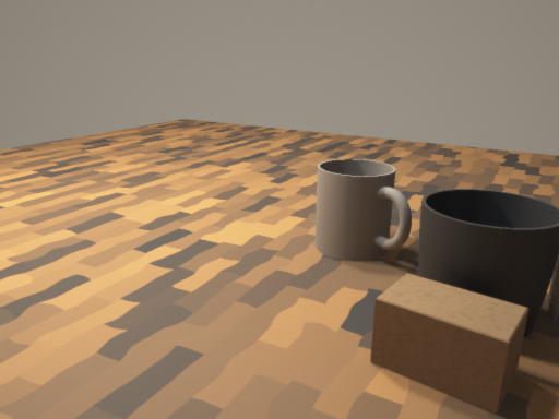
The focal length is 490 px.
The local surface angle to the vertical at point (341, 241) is 1°.
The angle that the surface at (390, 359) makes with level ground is 90°.
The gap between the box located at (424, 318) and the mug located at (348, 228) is 92 mm.
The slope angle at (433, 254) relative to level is 86°.
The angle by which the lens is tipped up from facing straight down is 72°.
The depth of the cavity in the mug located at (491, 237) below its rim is 76 mm.
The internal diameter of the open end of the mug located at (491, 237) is 85 mm.
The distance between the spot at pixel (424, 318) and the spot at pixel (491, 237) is 68 mm.
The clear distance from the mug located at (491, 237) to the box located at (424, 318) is 13 mm.
